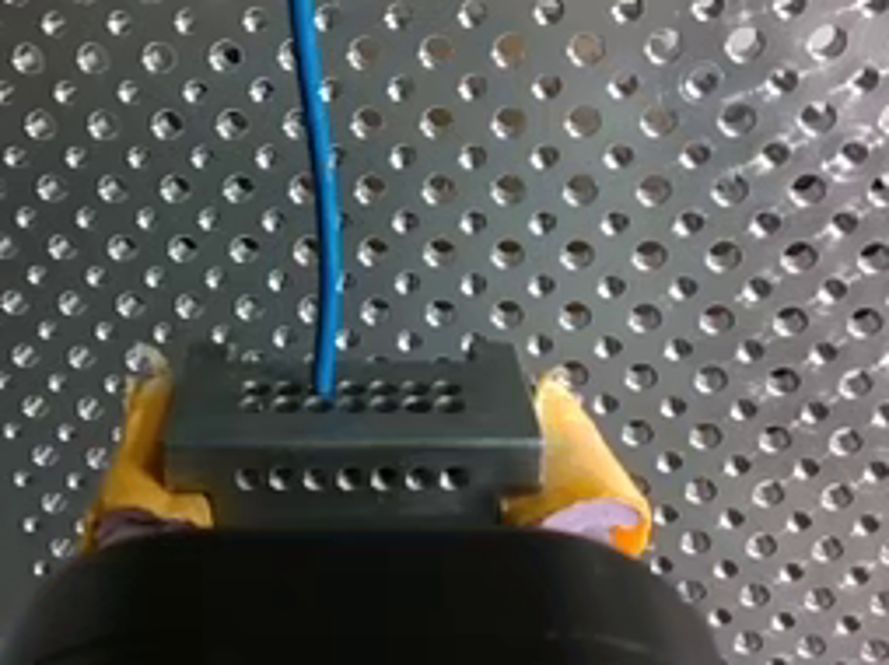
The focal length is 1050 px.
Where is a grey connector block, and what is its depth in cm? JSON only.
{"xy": [404, 453], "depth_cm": 11.3}
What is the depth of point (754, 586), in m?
0.350
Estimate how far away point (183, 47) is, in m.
0.302
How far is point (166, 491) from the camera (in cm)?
11.7
